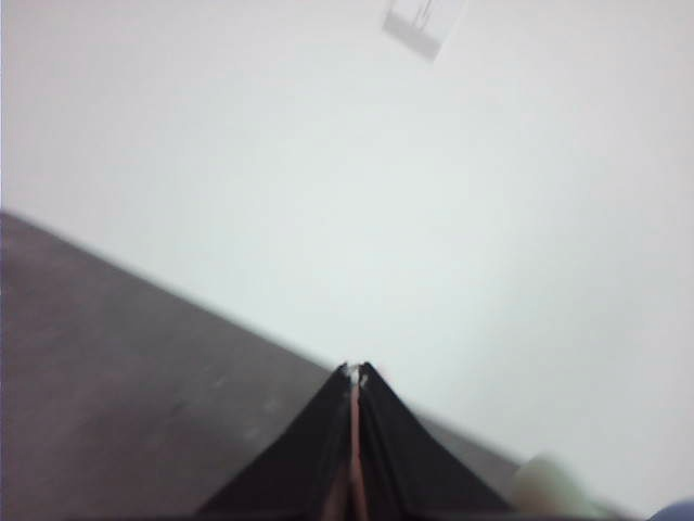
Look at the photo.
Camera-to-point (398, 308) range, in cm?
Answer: 76.4
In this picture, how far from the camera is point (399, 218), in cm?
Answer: 73.5
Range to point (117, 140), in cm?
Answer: 67.5
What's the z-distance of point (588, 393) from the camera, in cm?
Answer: 82.3
